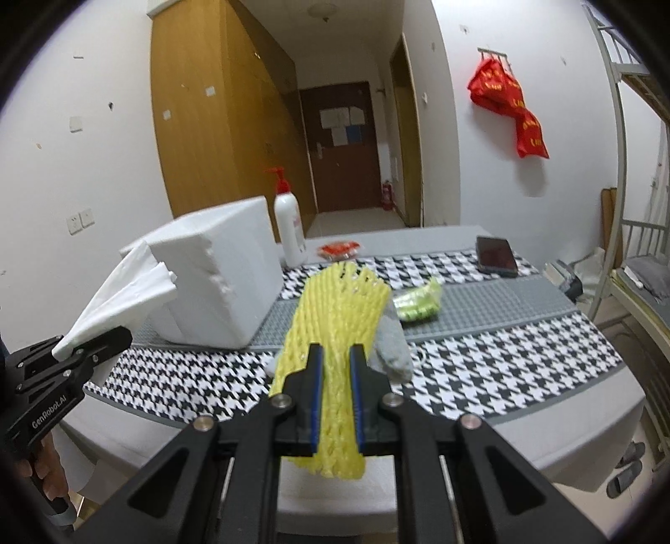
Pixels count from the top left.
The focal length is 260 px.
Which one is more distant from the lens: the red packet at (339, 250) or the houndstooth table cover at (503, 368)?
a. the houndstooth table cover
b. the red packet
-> b
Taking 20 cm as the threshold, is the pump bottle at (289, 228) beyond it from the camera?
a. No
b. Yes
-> b
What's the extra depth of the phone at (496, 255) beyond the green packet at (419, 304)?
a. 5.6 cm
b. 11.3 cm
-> b
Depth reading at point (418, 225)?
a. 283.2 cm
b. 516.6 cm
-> a
